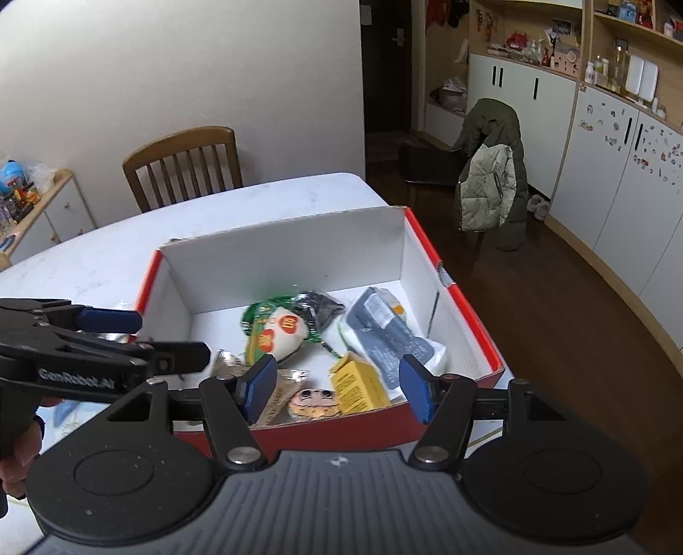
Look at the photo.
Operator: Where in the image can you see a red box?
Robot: (452,295)
